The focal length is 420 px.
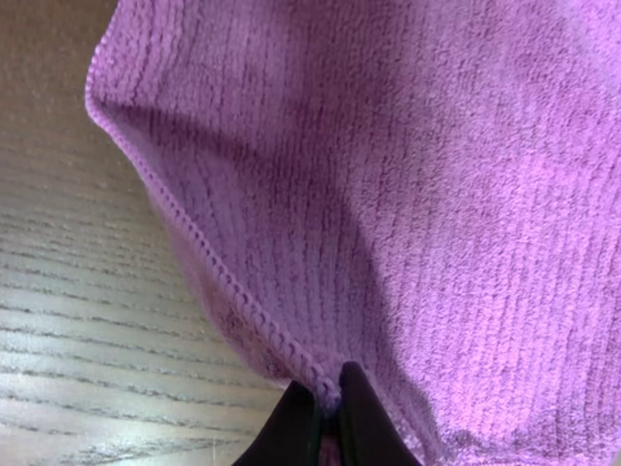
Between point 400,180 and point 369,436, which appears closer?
point 369,436

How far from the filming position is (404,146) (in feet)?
0.56

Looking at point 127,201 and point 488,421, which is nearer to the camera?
point 127,201

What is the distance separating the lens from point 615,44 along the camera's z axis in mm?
195

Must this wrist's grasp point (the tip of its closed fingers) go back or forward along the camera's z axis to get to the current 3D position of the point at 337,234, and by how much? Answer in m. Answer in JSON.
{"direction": "forward", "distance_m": 0.072}

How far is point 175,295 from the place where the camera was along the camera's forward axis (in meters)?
0.16

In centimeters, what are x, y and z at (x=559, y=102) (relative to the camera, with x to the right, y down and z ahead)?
(11.1, -5.8, 18.1)

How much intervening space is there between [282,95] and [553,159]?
124 millimetres

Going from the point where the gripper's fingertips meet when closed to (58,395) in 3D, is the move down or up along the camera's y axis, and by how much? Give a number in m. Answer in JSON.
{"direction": "down", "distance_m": 0.023}

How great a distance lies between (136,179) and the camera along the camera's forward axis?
0.486 ft

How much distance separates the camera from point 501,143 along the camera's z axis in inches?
6.99

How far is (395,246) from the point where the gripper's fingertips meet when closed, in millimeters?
88

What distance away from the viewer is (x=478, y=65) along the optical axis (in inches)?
6.73

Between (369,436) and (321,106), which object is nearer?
(369,436)

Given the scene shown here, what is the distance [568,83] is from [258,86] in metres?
0.14

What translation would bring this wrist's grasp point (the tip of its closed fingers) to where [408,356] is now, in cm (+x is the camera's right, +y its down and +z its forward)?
(3.8, 1.9, 8.2)

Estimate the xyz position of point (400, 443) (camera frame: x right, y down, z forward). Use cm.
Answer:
(1.3, 3.0, 6.0)

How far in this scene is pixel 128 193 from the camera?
148 mm

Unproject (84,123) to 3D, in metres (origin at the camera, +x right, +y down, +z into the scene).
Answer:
(-0.075, -0.036, 0.142)

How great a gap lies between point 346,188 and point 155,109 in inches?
2.92

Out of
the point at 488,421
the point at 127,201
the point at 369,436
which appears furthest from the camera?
the point at 488,421

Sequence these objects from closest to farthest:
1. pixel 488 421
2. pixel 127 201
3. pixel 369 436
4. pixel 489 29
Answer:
pixel 369 436 → pixel 127 201 → pixel 489 29 → pixel 488 421

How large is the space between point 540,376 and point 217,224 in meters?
0.17

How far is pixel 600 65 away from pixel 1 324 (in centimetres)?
26.5

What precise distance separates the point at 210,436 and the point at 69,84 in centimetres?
13.7

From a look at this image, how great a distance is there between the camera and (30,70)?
136mm

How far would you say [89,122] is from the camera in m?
0.14
